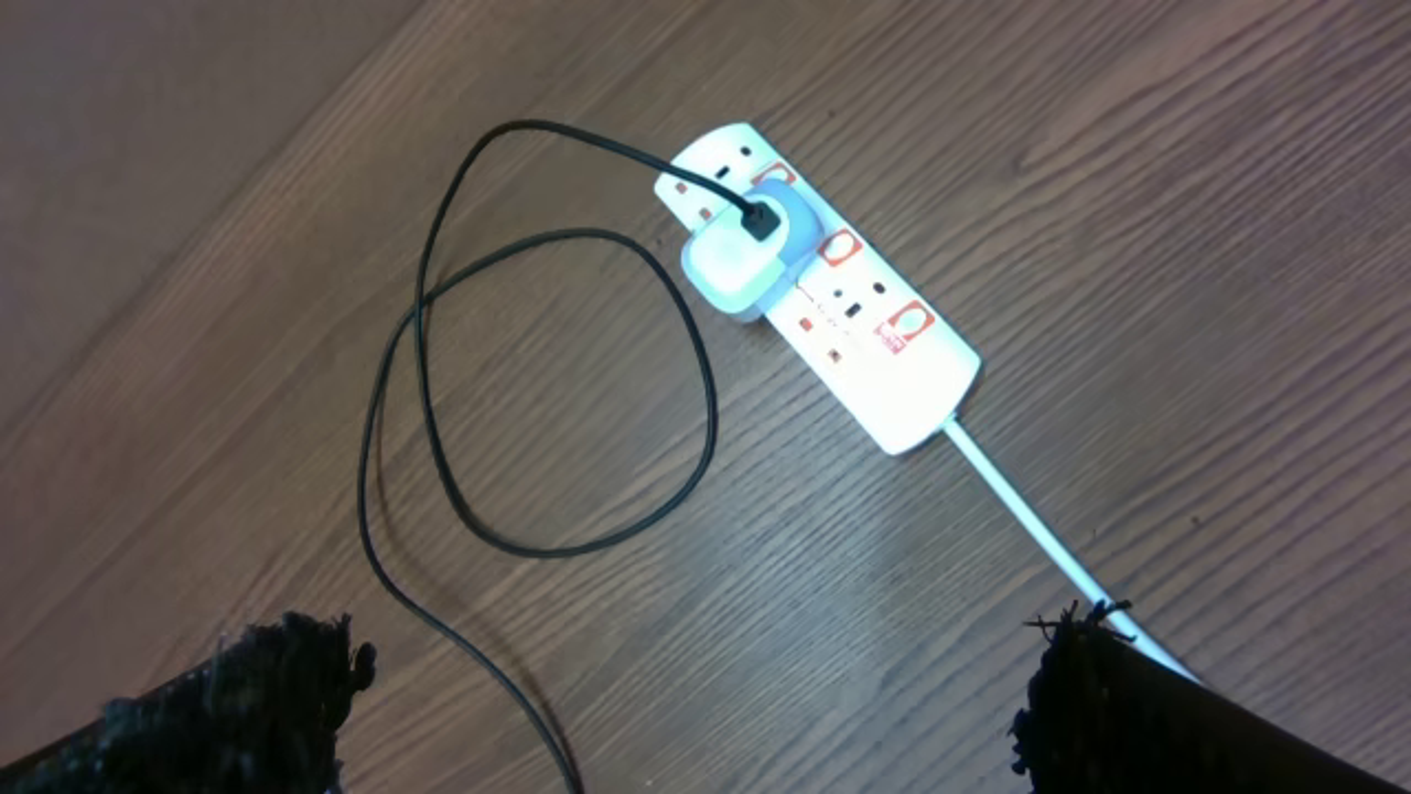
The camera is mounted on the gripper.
How wide should I open the fingers to get around the plug at 746,252? [cm] Roughly 6.8 cm.
How far into the scene is the plug at 746,252, counting from the camera? [cm] Roughly 35.1 cm.
